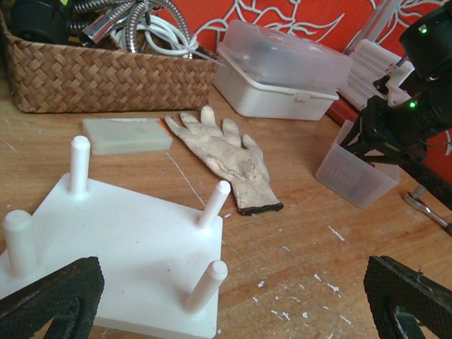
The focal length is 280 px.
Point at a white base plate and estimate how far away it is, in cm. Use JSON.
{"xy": [128, 247], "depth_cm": 22.6}
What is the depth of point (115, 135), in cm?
31.9
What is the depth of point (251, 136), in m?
0.48
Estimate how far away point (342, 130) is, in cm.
48.4
